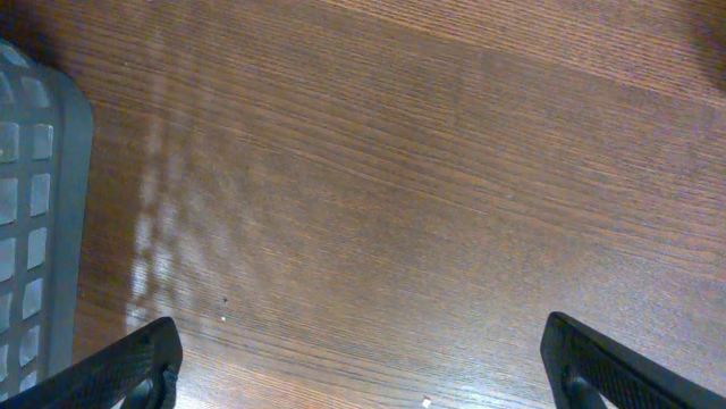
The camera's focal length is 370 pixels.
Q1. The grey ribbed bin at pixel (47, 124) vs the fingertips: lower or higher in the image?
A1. Higher.

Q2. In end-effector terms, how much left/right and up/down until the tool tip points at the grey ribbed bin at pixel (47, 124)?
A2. 0.196 metres to the left; 0.018 metres up.

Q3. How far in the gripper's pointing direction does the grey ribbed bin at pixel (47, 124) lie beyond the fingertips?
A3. 0.153 metres.

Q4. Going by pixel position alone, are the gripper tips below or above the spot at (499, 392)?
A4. Above.

